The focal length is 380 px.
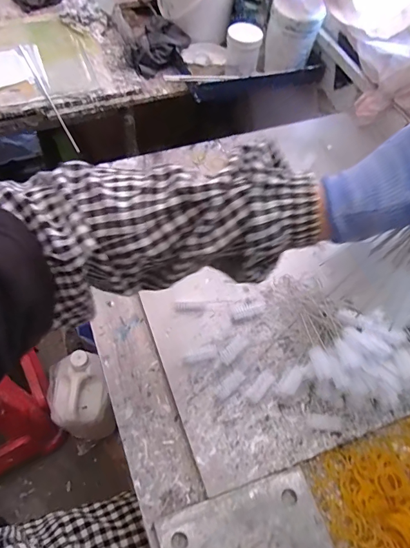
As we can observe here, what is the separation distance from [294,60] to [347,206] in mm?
798

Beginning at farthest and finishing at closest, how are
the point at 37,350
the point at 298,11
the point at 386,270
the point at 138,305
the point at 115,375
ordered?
the point at 37,350 > the point at 298,11 > the point at 138,305 > the point at 115,375 > the point at 386,270

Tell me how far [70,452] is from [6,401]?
377mm

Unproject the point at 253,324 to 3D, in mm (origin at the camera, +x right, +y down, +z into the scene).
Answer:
(73, 77, 577)

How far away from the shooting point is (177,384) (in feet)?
1.703

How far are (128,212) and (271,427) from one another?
1.181 feet

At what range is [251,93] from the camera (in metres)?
0.972

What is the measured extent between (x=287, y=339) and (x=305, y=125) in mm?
521

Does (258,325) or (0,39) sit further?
(0,39)

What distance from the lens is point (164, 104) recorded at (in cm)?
95.3

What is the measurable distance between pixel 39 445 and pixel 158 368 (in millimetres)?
706

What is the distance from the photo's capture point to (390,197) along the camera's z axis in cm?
25.6

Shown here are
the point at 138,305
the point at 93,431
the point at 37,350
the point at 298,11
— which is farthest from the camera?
the point at 37,350

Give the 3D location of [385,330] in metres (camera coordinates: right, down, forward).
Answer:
(0.241, 0.077, 0.511)

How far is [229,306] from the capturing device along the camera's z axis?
593 millimetres

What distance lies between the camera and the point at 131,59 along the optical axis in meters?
0.951

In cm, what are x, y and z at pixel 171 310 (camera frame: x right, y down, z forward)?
(-5.1, 5.6, 58.4)

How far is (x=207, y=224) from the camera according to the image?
0.275 meters

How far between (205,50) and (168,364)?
0.832 metres

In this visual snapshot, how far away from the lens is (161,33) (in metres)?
0.936

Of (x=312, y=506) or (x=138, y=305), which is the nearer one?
(x=312, y=506)

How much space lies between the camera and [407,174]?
9.91 inches
